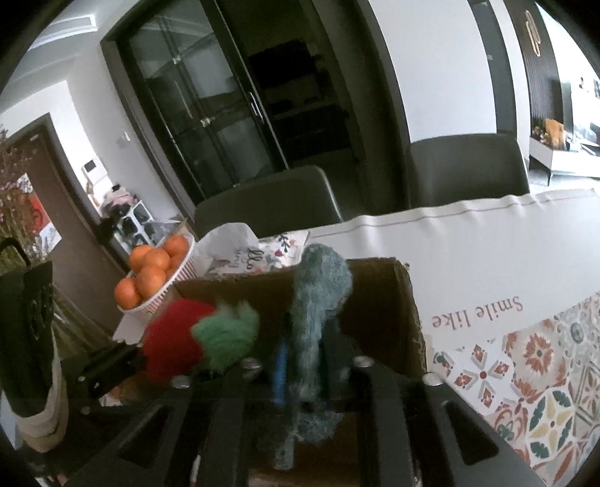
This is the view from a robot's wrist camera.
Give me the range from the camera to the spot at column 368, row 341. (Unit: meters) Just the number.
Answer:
0.209
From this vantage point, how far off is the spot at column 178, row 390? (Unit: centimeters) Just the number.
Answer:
6.1
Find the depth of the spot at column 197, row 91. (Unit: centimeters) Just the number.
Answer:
101.8
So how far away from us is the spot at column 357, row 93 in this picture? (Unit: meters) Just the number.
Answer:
1.066
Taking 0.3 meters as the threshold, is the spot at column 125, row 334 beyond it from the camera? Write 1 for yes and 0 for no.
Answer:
1
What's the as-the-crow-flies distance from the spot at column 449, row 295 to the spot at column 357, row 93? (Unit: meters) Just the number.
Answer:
1.289
